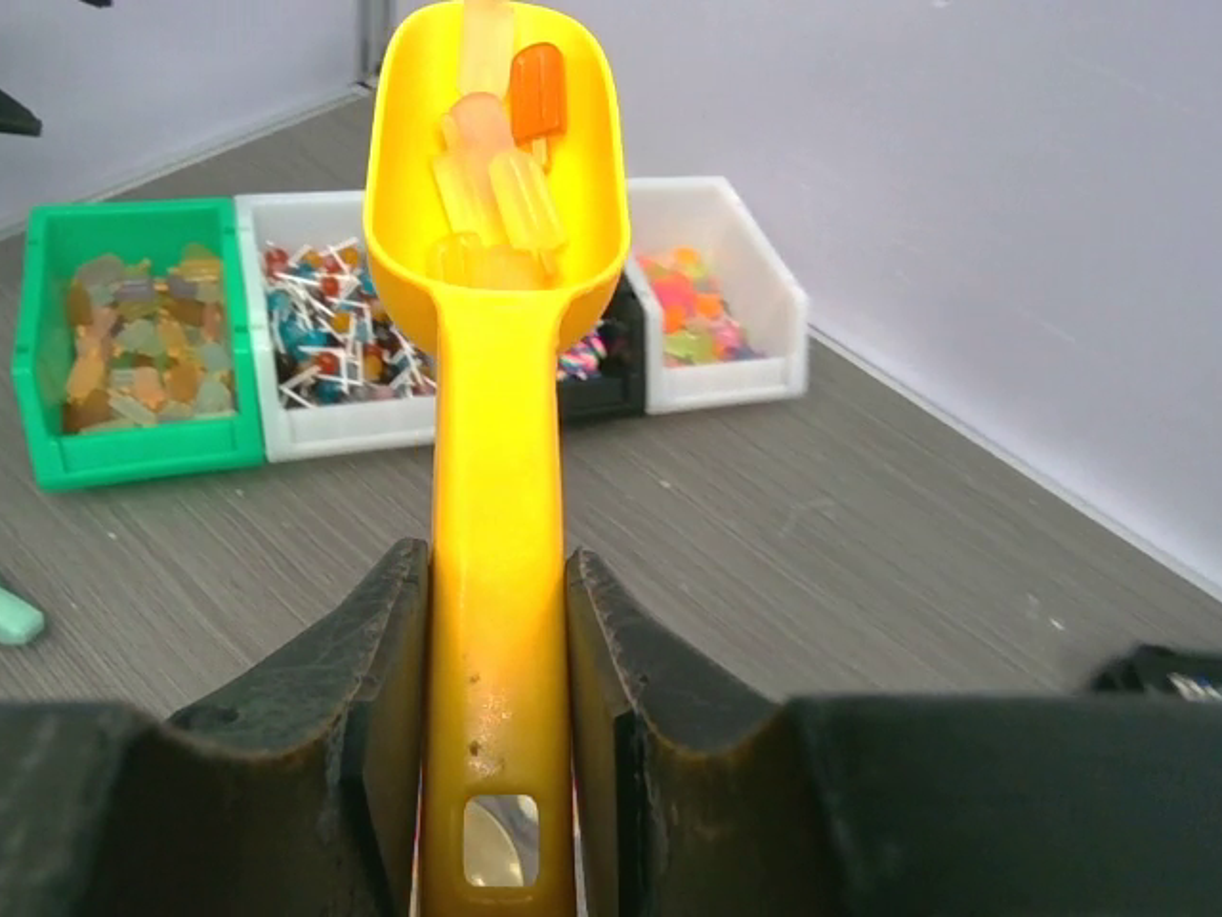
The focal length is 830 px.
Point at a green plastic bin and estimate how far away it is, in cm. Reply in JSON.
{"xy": [77, 230], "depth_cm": 51.5}
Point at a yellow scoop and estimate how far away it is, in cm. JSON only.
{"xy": [493, 335], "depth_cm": 15.5}
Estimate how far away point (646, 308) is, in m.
0.528
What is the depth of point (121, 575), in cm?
45.1
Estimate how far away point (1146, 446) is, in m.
0.555
